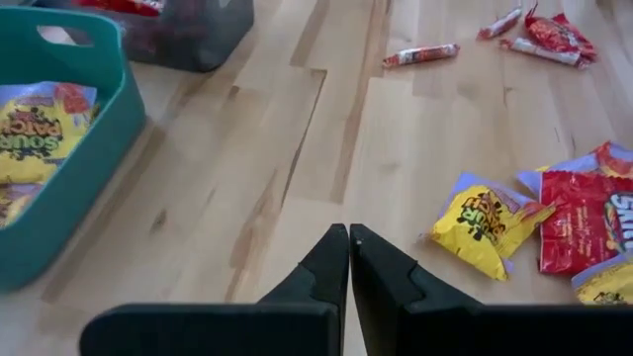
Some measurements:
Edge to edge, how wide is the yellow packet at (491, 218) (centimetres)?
Approximately 5.4 centimetres.
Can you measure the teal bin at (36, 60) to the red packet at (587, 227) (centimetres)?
I get 44.5 centimetres.
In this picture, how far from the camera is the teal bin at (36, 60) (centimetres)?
About 27.6 centimetres.
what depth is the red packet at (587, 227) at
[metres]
Roughly 0.203 metres from the viewpoint.
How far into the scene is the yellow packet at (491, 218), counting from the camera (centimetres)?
I'd estimate 21.0 centimetres.
